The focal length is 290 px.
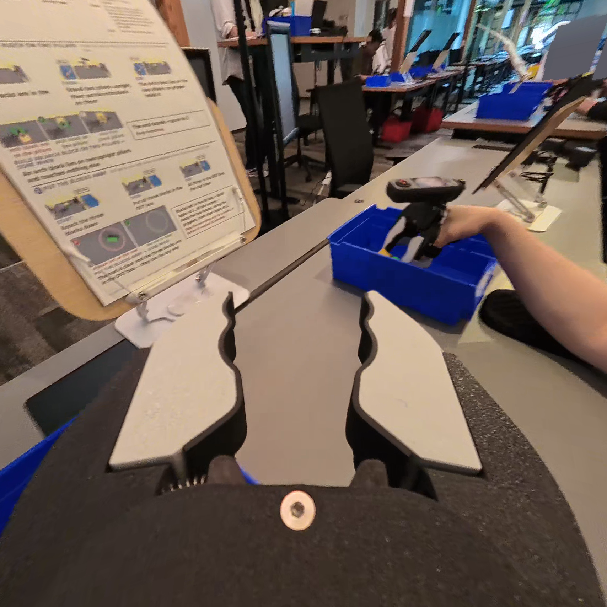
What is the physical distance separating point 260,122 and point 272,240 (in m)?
2.258

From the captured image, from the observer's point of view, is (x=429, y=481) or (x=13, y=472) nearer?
(x=429, y=481)

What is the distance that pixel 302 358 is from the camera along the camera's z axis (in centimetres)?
47.4

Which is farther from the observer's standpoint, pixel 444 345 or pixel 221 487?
pixel 444 345

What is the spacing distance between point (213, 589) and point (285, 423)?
0.371 meters

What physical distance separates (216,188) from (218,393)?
18.36 inches

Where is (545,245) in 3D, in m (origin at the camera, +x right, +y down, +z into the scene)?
(0.388, -0.092, 0.463)

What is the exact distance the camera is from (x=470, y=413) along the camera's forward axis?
2.80 inches

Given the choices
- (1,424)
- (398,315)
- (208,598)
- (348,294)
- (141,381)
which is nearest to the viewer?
(208,598)

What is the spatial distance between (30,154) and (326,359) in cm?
44.6

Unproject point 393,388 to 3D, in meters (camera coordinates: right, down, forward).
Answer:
(0.025, 0.023, 0.078)

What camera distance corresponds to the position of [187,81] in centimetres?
43.0

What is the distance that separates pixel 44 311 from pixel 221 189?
6.132ft

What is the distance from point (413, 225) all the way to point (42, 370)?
2.292 ft

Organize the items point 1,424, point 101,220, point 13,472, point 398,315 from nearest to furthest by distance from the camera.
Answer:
point 398,315 → point 13,472 → point 101,220 → point 1,424

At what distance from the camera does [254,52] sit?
231.1 cm

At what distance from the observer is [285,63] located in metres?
0.957

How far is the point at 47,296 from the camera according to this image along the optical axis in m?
1.800

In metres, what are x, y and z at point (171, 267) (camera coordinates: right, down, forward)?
(-0.194, -0.053, 0.422)

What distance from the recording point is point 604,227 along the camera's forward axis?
1950 mm

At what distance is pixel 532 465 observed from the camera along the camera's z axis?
0.199 ft

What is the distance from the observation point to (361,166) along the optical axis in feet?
5.345

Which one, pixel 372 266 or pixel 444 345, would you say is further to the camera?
pixel 372 266
